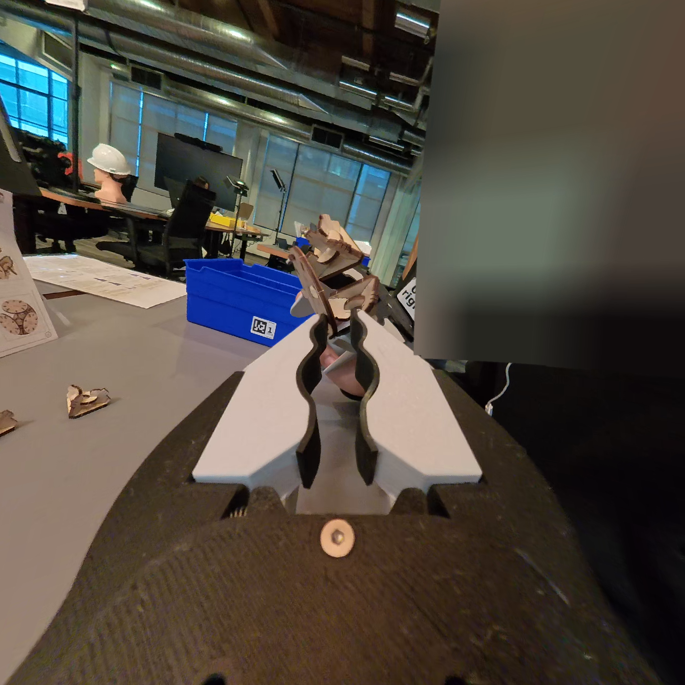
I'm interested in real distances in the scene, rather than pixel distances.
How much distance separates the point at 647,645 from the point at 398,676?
8.93 inches

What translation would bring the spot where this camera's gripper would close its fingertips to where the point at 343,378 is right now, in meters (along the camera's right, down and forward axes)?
(0.001, 0.051, 0.139)

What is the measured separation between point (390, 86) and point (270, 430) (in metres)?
5.015

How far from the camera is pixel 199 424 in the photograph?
7.6cm

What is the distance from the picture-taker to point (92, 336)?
1.179ft

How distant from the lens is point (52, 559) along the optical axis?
15.0cm

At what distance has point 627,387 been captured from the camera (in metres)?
0.202

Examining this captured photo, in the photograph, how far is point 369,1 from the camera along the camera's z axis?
9.097 feet

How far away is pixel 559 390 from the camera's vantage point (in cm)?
24.2

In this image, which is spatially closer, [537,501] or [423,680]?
[423,680]

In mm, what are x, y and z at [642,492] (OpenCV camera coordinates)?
(188, 94, 180)

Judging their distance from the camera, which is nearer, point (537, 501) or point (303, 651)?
point (303, 651)

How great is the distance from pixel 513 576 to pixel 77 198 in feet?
8.148

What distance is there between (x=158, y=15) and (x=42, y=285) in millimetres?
5177

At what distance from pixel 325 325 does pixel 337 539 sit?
0.277ft

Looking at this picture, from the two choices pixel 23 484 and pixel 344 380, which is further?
pixel 344 380

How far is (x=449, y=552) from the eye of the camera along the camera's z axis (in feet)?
0.159

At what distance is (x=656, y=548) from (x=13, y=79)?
28.497ft

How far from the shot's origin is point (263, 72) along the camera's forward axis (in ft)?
12.891

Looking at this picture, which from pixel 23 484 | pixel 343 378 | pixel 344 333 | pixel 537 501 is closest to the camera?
pixel 537 501

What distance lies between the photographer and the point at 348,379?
0.960ft

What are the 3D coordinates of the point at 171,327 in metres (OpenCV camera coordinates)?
(-0.269, -0.024, 0.453)

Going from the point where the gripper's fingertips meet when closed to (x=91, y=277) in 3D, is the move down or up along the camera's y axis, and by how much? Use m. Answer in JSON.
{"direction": "up", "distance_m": 0.111}

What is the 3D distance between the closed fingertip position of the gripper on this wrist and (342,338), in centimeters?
1.5

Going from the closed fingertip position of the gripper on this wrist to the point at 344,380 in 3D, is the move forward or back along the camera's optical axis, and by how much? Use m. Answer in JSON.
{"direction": "forward", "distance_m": 0.143}

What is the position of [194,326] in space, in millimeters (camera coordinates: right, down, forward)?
(-246, -26, 477)

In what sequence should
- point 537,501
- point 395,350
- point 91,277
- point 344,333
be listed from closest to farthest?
point 537,501, point 395,350, point 344,333, point 91,277
